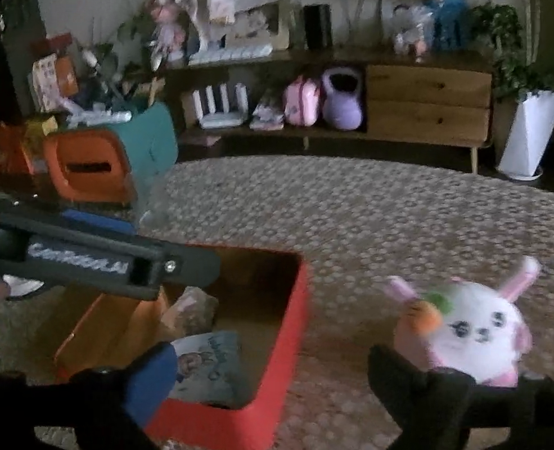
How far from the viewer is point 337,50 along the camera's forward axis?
1.745m

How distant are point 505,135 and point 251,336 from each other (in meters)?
1.567

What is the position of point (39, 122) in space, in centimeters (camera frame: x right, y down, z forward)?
(-136.9, -61.6, 210.5)

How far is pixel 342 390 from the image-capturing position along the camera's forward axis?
0.332 m

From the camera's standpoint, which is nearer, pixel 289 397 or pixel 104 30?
pixel 289 397

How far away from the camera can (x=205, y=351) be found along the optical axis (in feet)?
1.179

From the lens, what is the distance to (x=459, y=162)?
5.554 ft

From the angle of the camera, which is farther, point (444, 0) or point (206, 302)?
point (444, 0)

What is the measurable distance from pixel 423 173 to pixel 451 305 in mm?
417

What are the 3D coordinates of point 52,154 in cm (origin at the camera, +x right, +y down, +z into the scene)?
(-37.6, -12.3, 62.5)

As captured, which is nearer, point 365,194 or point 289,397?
point 289,397

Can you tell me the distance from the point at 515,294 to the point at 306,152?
171.3cm

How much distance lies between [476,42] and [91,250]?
1.906 metres

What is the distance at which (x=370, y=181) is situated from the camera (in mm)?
646

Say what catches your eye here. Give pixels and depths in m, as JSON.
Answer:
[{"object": "carrot", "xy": [424, 318], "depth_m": 0.282}, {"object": "open red box", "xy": [284, 364], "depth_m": 0.326}]

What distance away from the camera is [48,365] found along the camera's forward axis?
1.242 ft

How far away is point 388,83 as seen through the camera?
60.98 inches

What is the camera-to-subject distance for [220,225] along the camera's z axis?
22.79 inches
